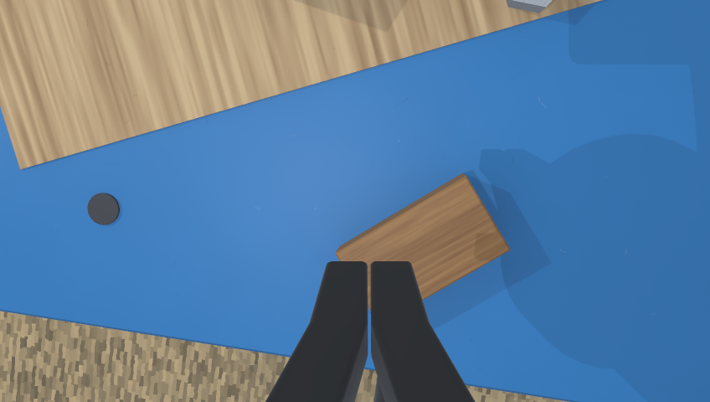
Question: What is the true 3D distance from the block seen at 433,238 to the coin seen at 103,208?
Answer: 8.3 inches.

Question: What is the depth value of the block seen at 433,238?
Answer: 13.7 inches.

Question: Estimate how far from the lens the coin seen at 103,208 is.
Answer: 15.3 inches.

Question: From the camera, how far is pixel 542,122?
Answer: 14.2 inches.

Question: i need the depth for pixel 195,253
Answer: 15.3 inches.

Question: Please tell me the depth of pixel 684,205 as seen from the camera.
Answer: 14.1 inches.

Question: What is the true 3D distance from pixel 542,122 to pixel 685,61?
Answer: 3.4 inches.

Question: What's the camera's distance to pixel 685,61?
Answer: 13.8 inches.

